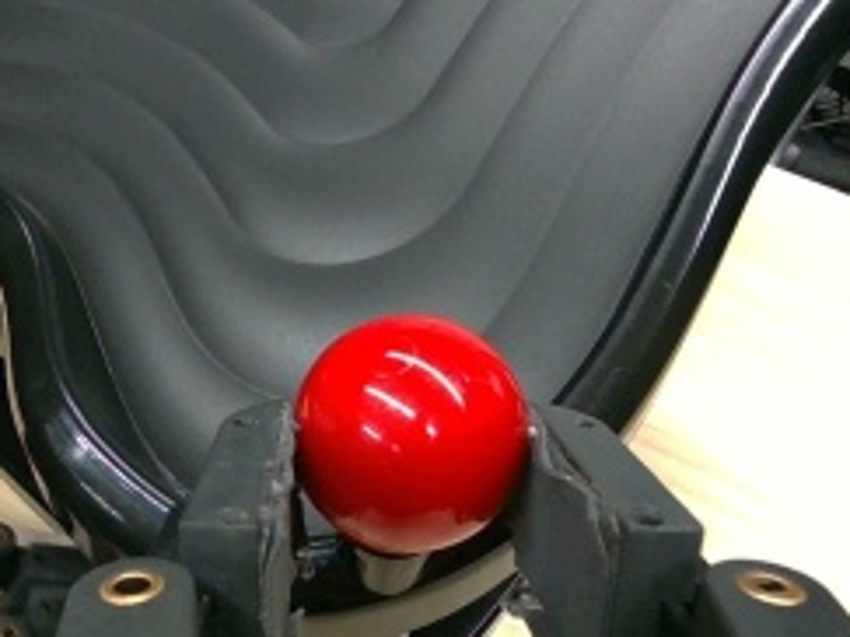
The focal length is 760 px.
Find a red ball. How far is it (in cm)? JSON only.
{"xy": [411, 411], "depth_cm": 9.0}
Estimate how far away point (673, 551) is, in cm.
7.1
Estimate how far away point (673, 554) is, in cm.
7.1
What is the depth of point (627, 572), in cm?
7.2
